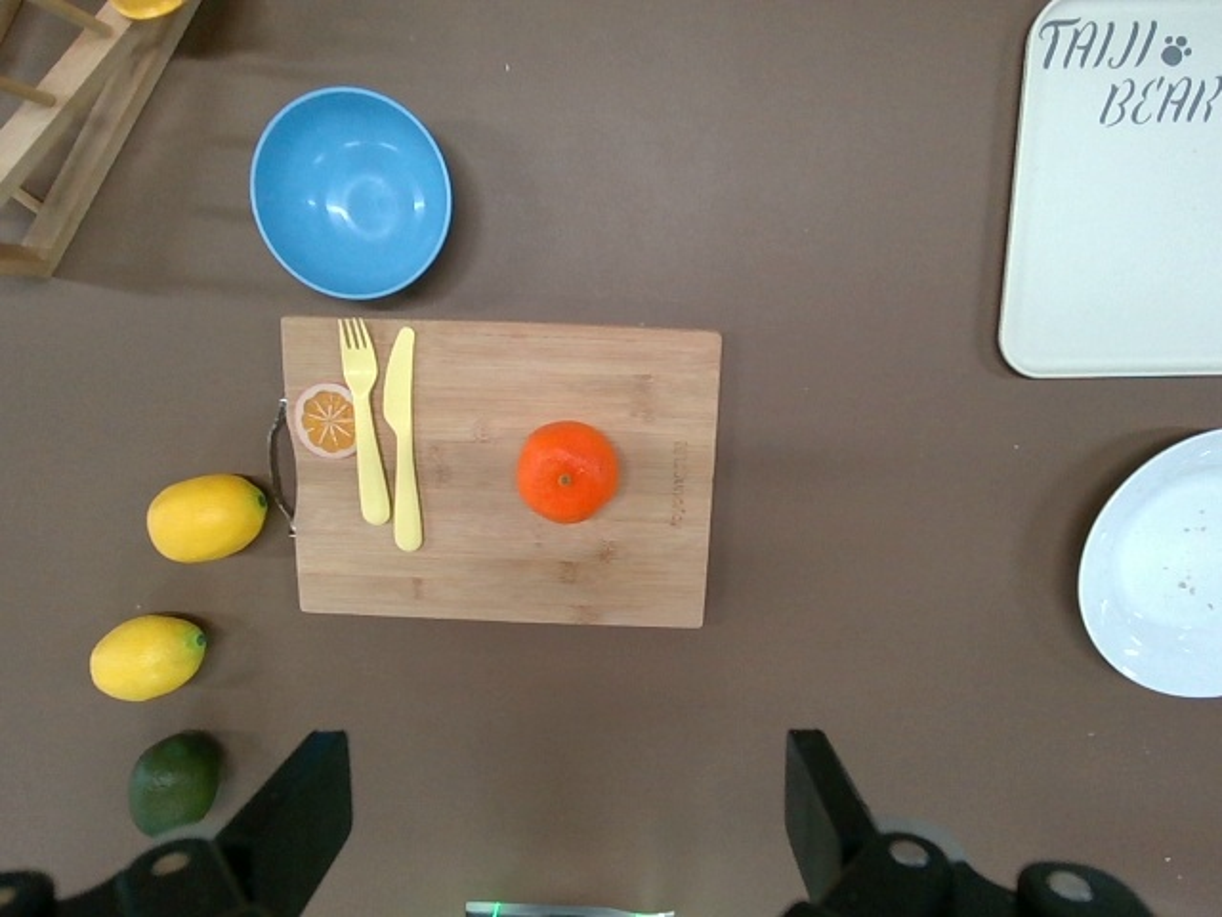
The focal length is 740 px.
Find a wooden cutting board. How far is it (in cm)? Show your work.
Position in the image: (631, 390)
Opposite edges: (296, 463), (712, 480)
Apparent span = √((712 - 296)² + (480 - 463)²) = 416 px
Actual span ≈ 32.5 cm
Distance from the camera = focal length × actual span / apparent span = 740 × 32.5 / 416 = 57.8 cm
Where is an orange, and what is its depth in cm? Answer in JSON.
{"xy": [569, 470], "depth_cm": 51.7}
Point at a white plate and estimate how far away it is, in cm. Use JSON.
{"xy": [1169, 568], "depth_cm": 59.9}
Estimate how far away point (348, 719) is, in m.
0.638
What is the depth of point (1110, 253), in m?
0.543
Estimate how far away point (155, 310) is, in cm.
56.1
